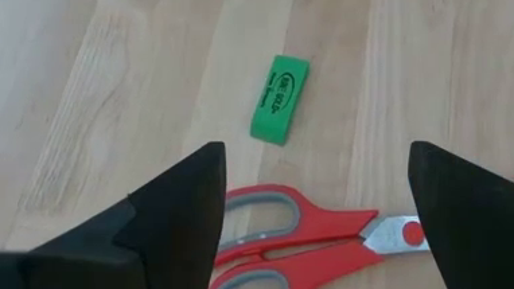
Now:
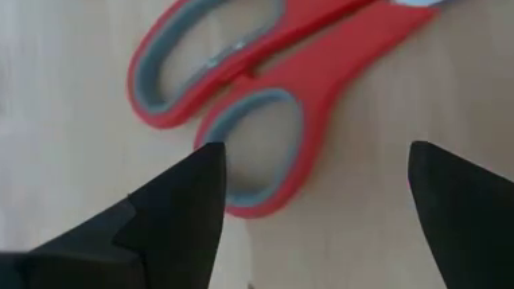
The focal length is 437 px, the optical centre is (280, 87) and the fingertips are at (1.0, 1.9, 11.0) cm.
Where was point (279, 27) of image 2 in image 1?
[290, 234]
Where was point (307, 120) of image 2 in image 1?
out of view
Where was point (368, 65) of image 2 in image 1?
[338, 278]
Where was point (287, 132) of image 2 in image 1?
out of view
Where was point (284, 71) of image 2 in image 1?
[285, 263]
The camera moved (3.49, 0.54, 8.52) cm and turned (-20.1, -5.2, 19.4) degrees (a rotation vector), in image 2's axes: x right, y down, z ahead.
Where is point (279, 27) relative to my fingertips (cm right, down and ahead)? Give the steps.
Match in image 1: (290, 234)
Lens distortion: small
With the camera's turn undone = (290, 234) rotated by (20.1, 5.2, -19.4) degrees = (349, 61)
Shift in x = 349 - 279 = 70 px
Pixels from centre = 349 - 280 = 69 px
Depth = (focal length * move right - pixels from centre * move ahead) / shift = (437 * 3.49 - 69 * 8.52) / 70 = (1525.13 - 587.88) / 70 = 937.25 / 70 = 13.4 cm
Right of the camera = (x - centre x) * depth / focal length = (279 - 280) * 13.4 / 437 = 0.0 cm
Down from the camera = (y - centre y) * depth / focal length = (27 - 87) * 13.4 / 437 = -1.8 cm
Offset = (right, down, depth) - fingertips = (0.0, -1.8, 13.4) - (1.0, 1.9, 11.0) = (-1.0, -3.7, 2.4) cm
Would the fingertips close on that exact spot? no
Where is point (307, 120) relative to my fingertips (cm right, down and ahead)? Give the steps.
Match in image 1: out of view, so can't triangulate
Depth by eye ≈ 13.0 cm
Right of the camera = (x - centre x) * depth / focal length = (307 - 280) * 13.0 / 437 = 0.8 cm
Down from the camera = (y - centre y) * depth / focal length = (120 - 87) * 13.0 / 437 = 1.0 cm
Offset = (right, down, depth) - fingertips = (0.8, 1.0, 13.0) - (1.0, 1.9, 11.0) = (-0.2, -0.9, 2.0) cm
Would the fingertips close on that exact spot? no
